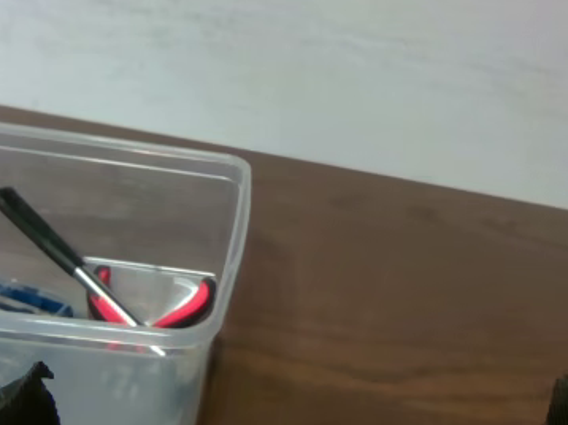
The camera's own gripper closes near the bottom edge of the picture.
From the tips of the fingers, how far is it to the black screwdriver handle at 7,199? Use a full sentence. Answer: From the end effector fingertips to the black screwdriver handle at 7,199 it is 303 millimetres.
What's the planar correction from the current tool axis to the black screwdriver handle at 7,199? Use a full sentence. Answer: To center the black screwdriver handle at 7,199 on the tool axis, the gripper moves 187 millimetres to the left and 46 millimetres down.
